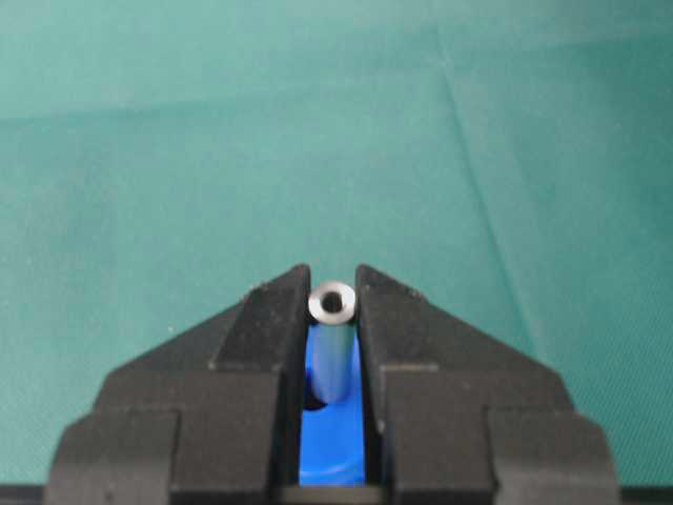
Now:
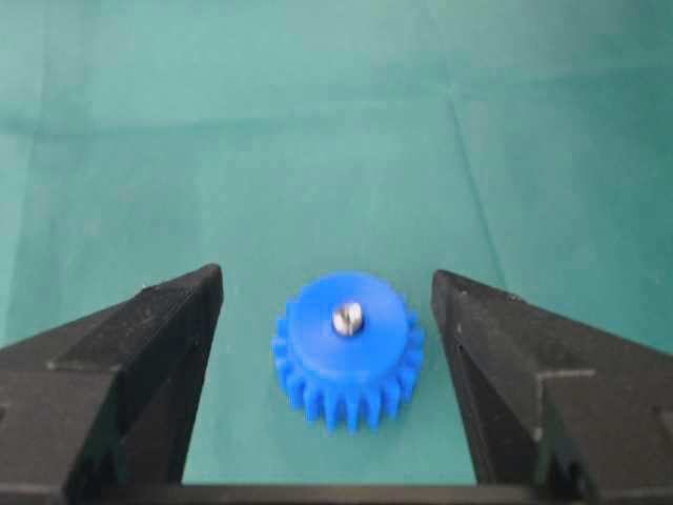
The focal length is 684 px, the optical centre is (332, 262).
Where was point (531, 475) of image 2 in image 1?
on the gripper
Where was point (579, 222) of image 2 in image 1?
[607, 225]
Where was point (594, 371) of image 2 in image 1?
on the gripper
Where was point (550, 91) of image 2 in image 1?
[564, 62]
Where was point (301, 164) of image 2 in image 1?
[260, 156]
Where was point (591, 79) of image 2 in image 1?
[613, 47]
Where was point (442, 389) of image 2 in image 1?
hidden
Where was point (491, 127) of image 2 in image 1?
[494, 107]
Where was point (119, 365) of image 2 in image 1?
on the gripper
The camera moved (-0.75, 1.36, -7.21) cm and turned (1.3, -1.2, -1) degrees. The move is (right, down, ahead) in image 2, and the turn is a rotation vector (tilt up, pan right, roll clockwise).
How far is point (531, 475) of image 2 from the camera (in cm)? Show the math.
Match in image 1: it moves with the camera, so can't triangulate
Depth by eye ~ 11.3 cm
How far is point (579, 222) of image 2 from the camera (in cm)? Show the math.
Match in image 1: (607, 225)
Lens distortion: small
Corrected for the turn = (607, 225) rotated by (-1.3, 1.2, 1) degrees = (624, 245)
Disparity in x = 624 - 579 = 45 px
Pixels from centre = 624 - 332 = 292 px
Depth = (focal length * move right - pixels from centre * move ahead) / disparity = (684 * (-0.75) - 292 * (-7.21)) / 45 = (-513 - (-2105.32)) / 45 = 1592.32 / 45 = 35.4 cm
